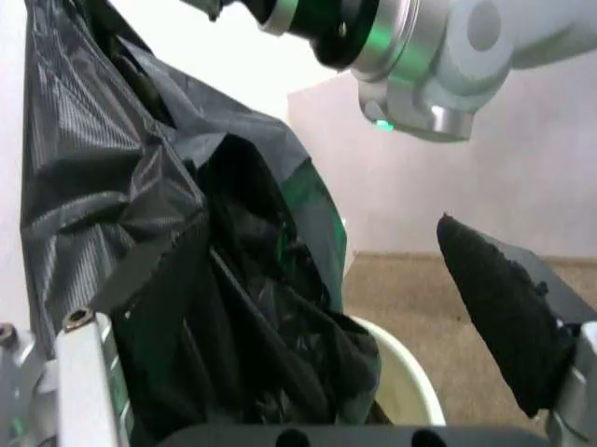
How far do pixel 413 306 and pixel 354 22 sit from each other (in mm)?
641

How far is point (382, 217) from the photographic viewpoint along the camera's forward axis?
87.6 cm

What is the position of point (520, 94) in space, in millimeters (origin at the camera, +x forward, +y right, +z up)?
(588, 437, 193)

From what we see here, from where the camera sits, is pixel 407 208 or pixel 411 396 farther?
pixel 407 208

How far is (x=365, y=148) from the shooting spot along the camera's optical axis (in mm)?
823

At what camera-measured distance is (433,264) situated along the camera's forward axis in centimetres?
81.8

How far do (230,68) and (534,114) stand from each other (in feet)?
2.125

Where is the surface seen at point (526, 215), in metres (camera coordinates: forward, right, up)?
(0.663, 0.505, 0.018)

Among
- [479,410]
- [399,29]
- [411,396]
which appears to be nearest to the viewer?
[399,29]

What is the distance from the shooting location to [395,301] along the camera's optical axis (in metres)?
0.774

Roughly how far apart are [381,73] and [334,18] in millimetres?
45

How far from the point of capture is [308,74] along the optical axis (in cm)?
100.4

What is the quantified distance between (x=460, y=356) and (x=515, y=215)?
281 mm

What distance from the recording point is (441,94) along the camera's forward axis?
228 mm

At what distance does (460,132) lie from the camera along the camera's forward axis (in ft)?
0.778

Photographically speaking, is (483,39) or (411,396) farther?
(411,396)

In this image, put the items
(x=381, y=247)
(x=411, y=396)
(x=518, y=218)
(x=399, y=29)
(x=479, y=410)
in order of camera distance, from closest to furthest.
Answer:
(x=399, y=29) < (x=411, y=396) < (x=479, y=410) < (x=518, y=218) < (x=381, y=247)

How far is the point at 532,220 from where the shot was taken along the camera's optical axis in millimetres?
660

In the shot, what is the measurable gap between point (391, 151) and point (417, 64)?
0.596m

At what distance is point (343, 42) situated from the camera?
0.204 metres

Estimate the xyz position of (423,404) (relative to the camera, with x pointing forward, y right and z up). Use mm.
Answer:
(251, 105, -111)

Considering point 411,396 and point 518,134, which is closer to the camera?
point 411,396

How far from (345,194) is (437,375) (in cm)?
46.1
